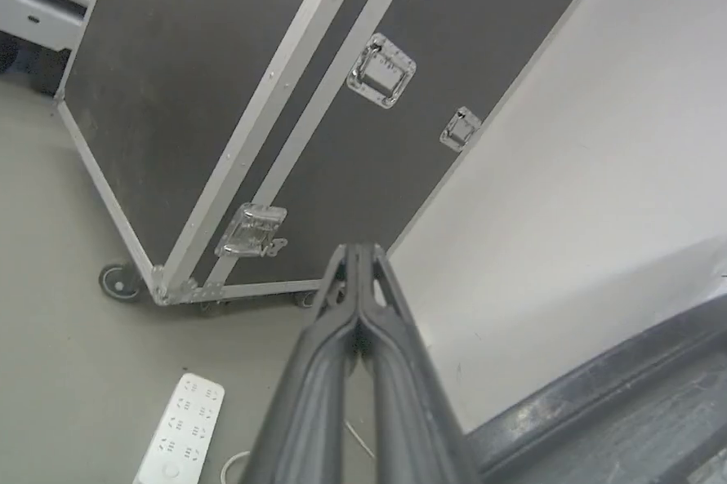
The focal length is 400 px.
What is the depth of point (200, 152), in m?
0.704
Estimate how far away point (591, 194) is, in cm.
98.7
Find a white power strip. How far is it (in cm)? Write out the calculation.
Position in the image: (180, 440)
Opposite edges: (155, 433), (205, 455)
Apparent size = √((205 − 155)² + (455 − 433)²) = 55 px
Real size ≈ 9.4 cm
Depth = focal length × real size / apparent size = 400 × 9.4 / 55 = 68.4 cm
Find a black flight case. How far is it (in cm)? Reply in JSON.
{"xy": [252, 85], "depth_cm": 63.6}
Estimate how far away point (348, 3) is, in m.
0.594
